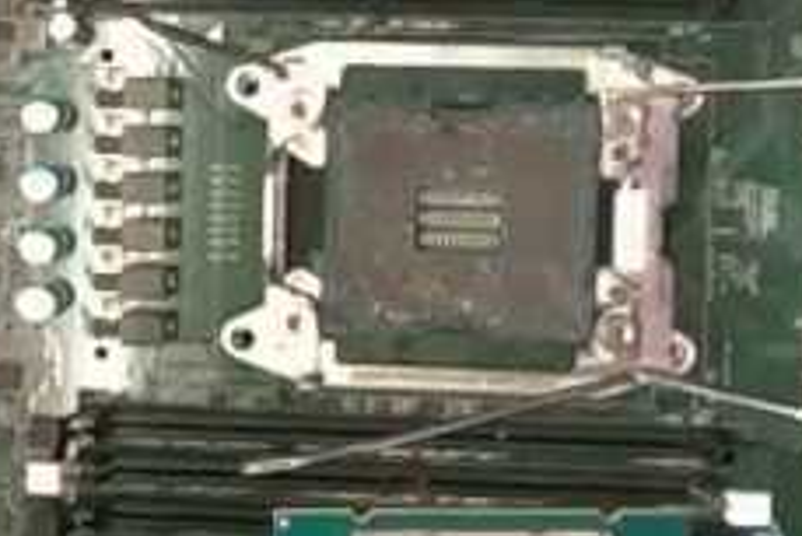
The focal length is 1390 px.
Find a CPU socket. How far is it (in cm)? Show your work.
Pixel: (467, 197)
Opposite edges: (263, 213), (663, 223)
Size in the image = √((663 − 263)² + (223 − 213)²) = 400 px
Physical size ≈ 8.7 cm
Distance from the camera = focal length × physical size ÷ size in the image = 1390 × 8.7 ÷ 400 = 30.2 cm
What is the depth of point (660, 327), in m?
0.301
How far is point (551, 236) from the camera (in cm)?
30.2
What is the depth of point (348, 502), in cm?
30.6
